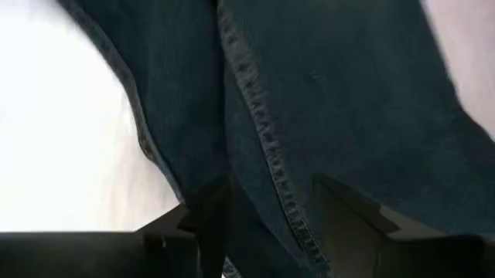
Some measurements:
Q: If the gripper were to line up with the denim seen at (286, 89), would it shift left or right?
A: right
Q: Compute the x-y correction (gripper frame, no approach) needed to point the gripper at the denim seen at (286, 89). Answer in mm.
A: right by 19, up by 23
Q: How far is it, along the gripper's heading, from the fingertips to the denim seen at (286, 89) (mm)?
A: 102
